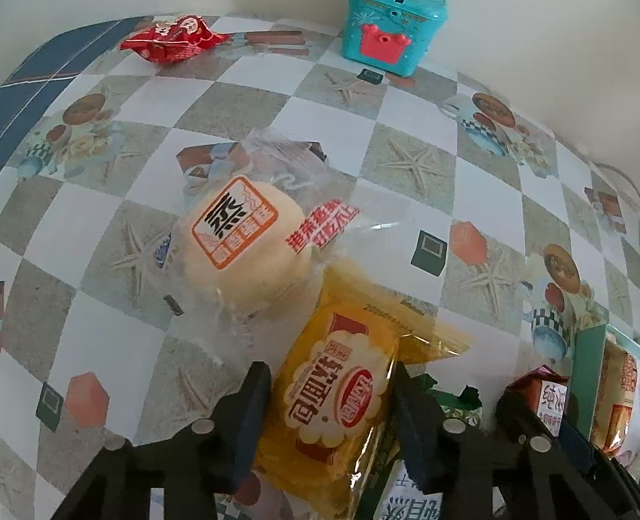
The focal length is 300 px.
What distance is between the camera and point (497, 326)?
160 mm

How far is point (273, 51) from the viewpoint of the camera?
0.231 meters

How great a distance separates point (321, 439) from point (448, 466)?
4.4 centimetres

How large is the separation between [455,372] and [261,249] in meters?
0.122

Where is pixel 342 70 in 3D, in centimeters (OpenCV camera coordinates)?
(1.9, -16.9, 23.0)

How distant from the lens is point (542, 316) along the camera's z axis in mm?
169

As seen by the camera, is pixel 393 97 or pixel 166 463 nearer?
pixel 166 463

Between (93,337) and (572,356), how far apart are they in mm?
319

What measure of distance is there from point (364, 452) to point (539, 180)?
27.3 cm

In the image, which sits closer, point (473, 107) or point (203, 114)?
point (203, 114)

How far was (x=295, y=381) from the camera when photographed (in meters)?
0.097

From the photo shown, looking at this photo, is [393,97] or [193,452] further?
[393,97]

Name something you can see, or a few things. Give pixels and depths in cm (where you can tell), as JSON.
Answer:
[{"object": "red snack bag", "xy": [174, 38]}, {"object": "checked bench", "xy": [95, 259], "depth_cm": 14.0}, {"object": "yellow bread packet", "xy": [341, 397], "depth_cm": 9.2}, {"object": "turquoise box", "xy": [395, 23]}, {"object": "green-and-white packet", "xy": [385, 471], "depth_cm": 10.2}]

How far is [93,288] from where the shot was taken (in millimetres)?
134

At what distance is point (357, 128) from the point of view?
20.1 cm

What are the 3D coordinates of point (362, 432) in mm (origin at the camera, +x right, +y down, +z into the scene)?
(14, 57, 88)

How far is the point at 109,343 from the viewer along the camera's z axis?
0.125 metres

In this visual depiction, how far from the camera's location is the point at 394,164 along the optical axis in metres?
0.192
